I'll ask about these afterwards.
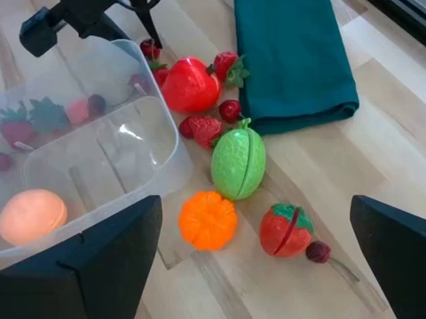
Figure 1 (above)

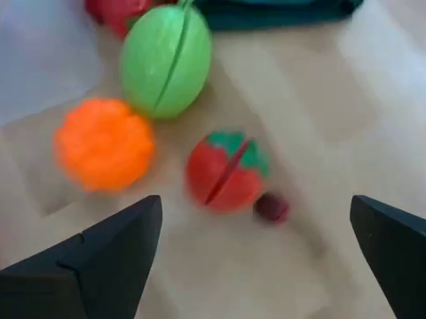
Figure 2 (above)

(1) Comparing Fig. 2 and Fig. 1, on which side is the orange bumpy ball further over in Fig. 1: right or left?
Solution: Right
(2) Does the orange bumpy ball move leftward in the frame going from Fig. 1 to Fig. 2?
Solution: Yes
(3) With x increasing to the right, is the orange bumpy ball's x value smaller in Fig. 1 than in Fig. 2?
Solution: No
